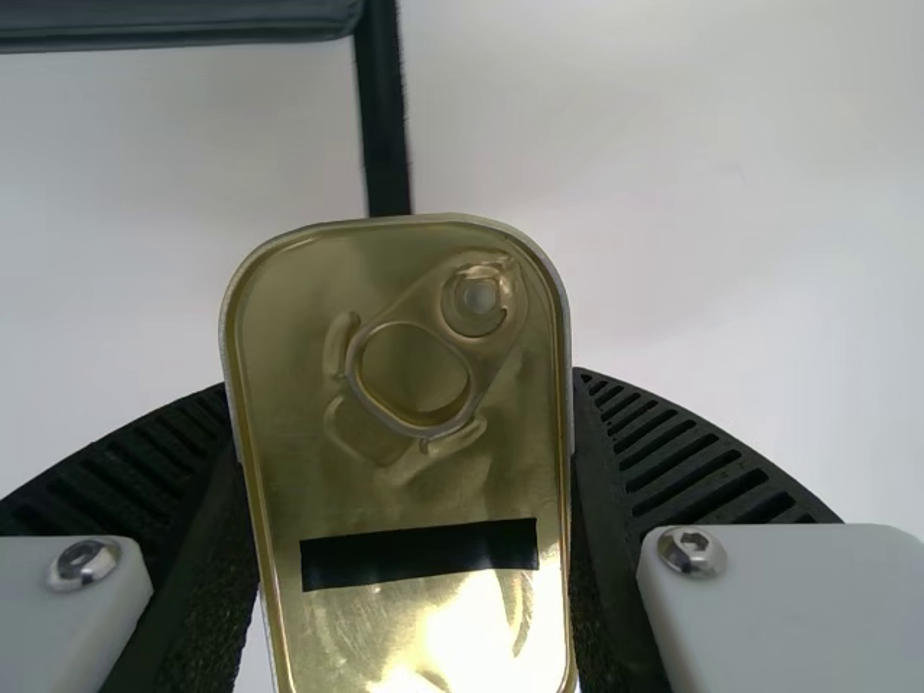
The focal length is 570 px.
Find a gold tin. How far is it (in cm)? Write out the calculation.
Position in the image: (396, 357)
Opposite edges: (240, 458), (571, 452)
Apparent span = √((571 − 240)² + (458 − 452)²) = 331 px
True span ≈ 5.3 cm
Depth = focal length × true span / apparent span = 570 × 5.3 / 331 = 9.1 cm
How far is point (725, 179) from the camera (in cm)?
23.7
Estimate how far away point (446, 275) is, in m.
0.09
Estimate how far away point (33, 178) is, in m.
0.22
